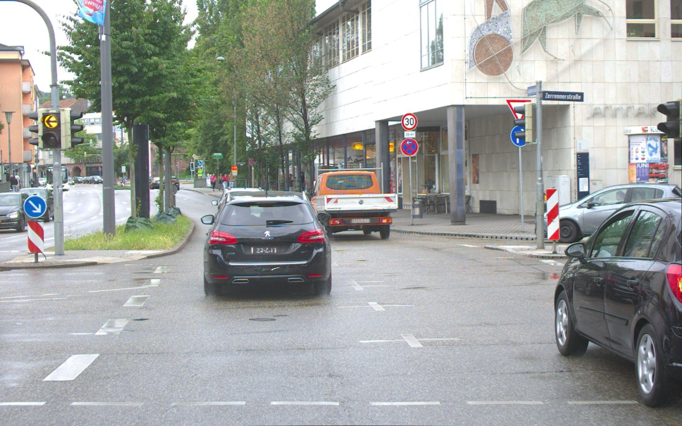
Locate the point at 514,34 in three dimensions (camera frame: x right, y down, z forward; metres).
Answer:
(5.61, -5.52, 38.75)

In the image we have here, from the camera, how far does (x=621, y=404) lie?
345 inches

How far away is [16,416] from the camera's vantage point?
27.9 ft

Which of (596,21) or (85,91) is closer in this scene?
(85,91)

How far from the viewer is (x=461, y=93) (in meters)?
38.6

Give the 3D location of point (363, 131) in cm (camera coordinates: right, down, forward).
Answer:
(124, -374, 5936)

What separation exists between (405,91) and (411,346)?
1345 inches

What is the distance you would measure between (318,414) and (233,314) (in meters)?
6.69

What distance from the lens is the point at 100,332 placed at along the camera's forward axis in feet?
43.4

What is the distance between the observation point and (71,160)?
25819 mm

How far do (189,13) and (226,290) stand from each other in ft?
58.7

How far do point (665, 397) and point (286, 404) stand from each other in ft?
8.81

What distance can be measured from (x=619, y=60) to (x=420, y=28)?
7.36m

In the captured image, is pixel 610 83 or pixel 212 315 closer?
pixel 212 315

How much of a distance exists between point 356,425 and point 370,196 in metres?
24.5

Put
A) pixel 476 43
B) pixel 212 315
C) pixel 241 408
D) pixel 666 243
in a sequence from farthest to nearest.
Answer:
pixel 476 43, pixel 212 315, pixel 241 408, pixel 666 243

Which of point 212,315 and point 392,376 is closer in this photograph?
point 392,376

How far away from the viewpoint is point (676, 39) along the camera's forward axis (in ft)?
131

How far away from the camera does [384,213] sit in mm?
34248

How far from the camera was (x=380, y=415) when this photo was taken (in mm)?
8518

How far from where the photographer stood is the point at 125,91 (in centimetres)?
3185

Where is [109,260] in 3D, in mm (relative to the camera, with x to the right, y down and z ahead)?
(-4614, 1043, 24506)

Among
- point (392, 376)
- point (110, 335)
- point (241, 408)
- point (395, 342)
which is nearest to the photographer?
point (241, 408)
